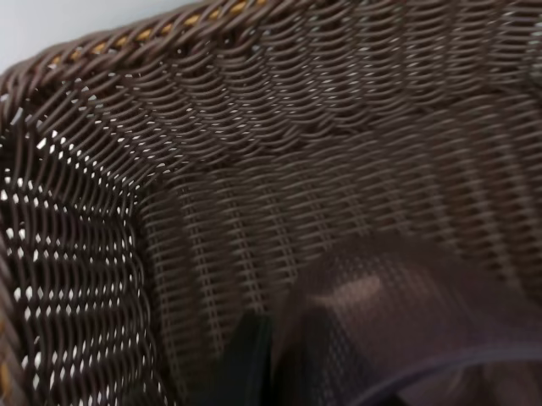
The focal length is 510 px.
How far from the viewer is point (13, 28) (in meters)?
0.33

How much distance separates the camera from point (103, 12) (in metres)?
0.32
